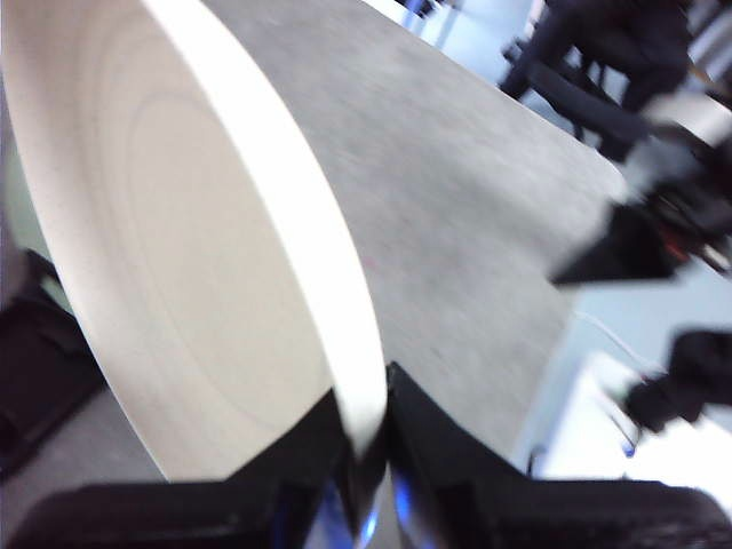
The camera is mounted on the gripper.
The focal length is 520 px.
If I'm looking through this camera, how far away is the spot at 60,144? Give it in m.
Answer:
0.186
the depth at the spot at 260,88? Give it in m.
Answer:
0.085
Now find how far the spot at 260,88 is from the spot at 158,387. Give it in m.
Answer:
0.164
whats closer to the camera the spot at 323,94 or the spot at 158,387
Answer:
spot at 158,387
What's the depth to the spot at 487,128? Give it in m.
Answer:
0.824
